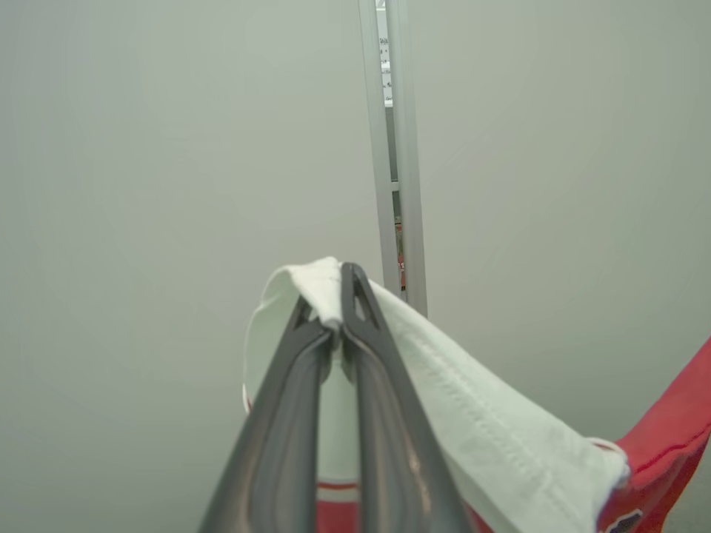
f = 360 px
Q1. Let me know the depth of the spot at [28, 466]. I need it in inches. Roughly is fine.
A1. 23in

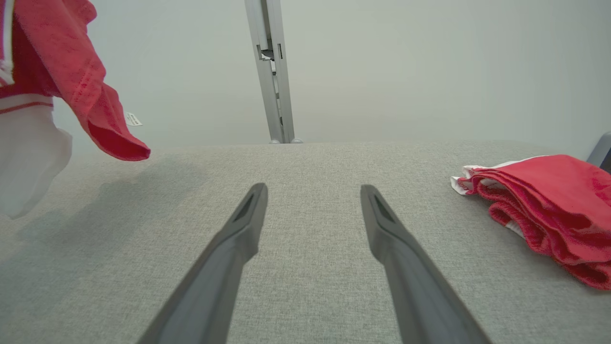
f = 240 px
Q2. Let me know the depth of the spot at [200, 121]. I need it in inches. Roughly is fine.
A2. 28in

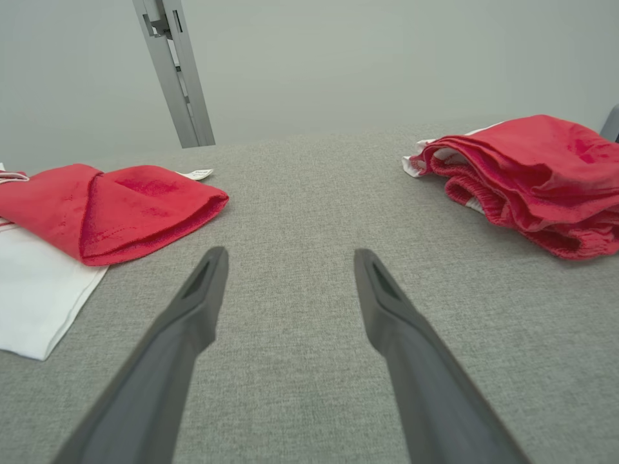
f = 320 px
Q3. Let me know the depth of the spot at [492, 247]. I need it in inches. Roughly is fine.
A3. 9in

